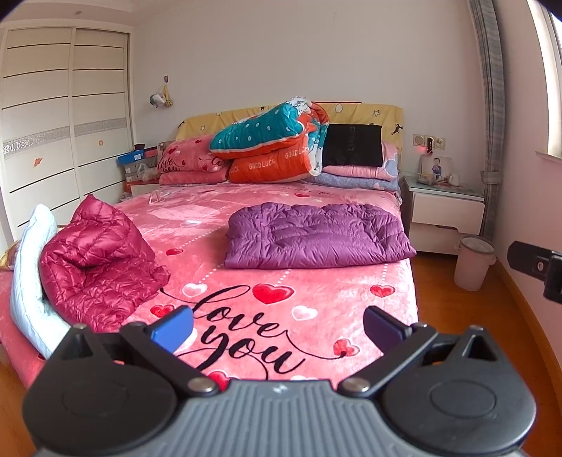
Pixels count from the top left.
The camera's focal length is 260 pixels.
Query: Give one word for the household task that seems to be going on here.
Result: Tidying
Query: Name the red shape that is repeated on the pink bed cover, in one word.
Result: Hearts
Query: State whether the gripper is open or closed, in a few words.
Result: The gripper is open
Query: Pixel (412, 85) — depth in centimeters?
Result: 137 cm
